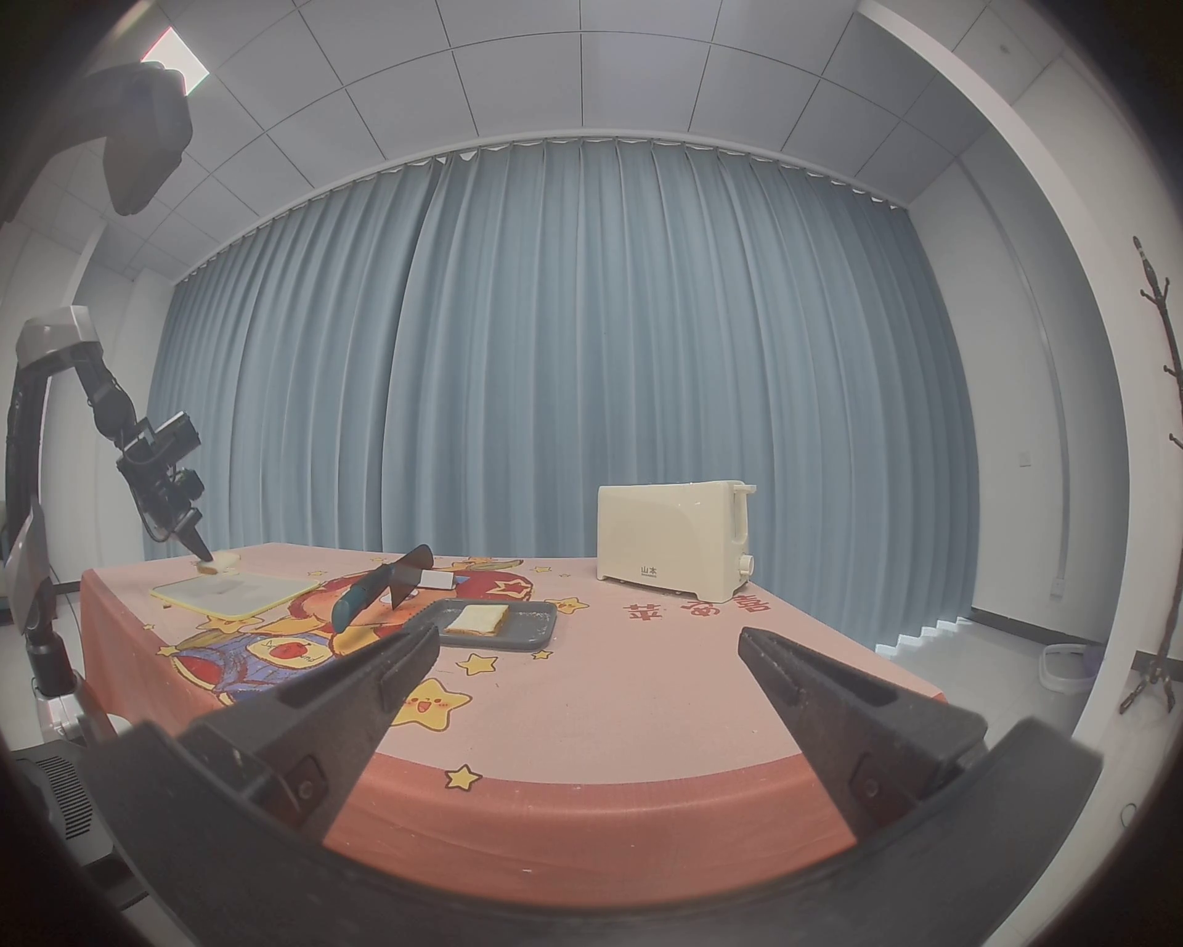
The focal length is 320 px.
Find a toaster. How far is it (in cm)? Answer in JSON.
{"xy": [679, 537], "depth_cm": 42.8}
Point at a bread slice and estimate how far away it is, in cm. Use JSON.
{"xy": [478, 619], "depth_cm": 32.6}
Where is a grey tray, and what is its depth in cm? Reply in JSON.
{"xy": [527, 626], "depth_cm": 33.1}
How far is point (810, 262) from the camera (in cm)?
126.2
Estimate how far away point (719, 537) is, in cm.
39.7
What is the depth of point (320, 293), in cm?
126.9
